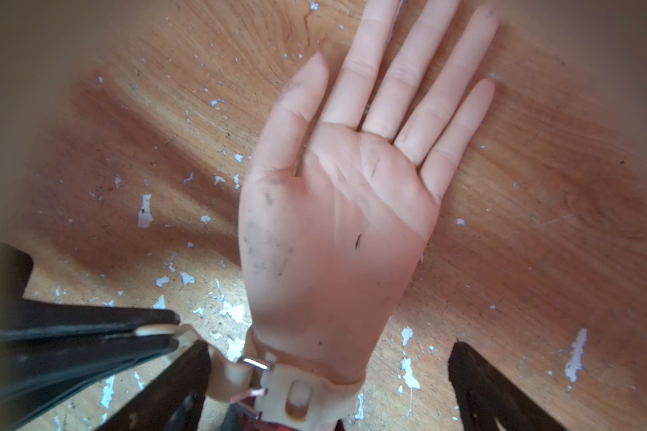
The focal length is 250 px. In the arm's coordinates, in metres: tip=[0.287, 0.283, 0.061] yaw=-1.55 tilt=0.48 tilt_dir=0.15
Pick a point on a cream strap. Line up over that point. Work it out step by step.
Cream strap: at (299, 401)
Spot straight below the gripper: (335, 342)
Gap right in the picture ≈ -0.014 m
Gap up in the picture ≈ -0.020 m
Picture right, in the arm's axes = (cos(yaw), sin(yaw)) = (cos(-1.55), sin(-1.55)) = (0.021, -1.000)
Picture up, in the arm's axes = (-sin(yaw), cos(yaw)) = (1.000, 0.021)
Move = gap right × picture right + gap up × picture up = -0.014 × (0.021, -1.000) + (-0.020) × (1.000, 0.021) = (-0.020, 0.014) m
New position = tip + move = (0.287, 0.283) + (-0.020, 0.014) = (0.267, 0.297) m
Distance to move = √((-0.020)² + 0.014²) = 0.024 m
Lined up already (within 0.02 m)? 0.024 ≥ 0.02, so no
